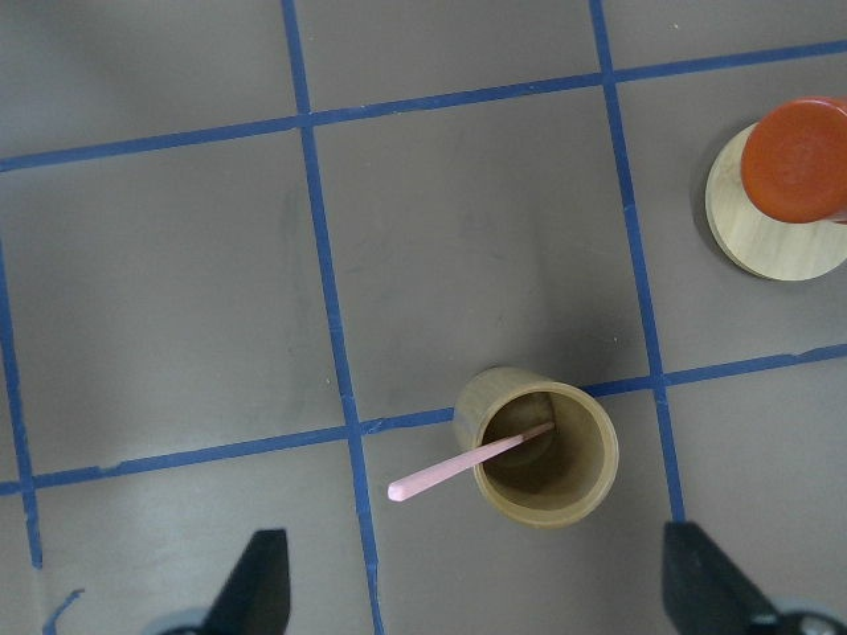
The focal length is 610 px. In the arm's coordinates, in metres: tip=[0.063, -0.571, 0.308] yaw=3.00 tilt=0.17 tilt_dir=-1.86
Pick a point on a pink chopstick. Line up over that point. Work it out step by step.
Pink chopstick: at (425, 479)
Spot straight below the gripper: (445, 461)
Offset right in the picture ~ -0.010 m
Offset up in the picture ~ -0.005 m
Picture right, in the arm's axes = (cos(yaw), sin(yaw)) = (cos(3.00), sin(3.00)) = (-0.990, 0.141)
Picture up, in the arm's axes = (-sin(yaw), cos(yaw)) = (-0.141, -0.990)
Move = offset right * picture right + offset up * picture up = -0.010 * (-0.990, 0.141) + (-0.005) * (-0.141, -0.990) = (0.011, 0.004) m
Goal = tip + move = (0.063, -0.571) + (0.011, 0.004) = (0.074, -0.567) m
Distance to move = sqrt(0.011**2 + 0.004**2) = 0.012 m
Lined up to begin with (within 0.02 m)? 0.012 < 0.02, so yes
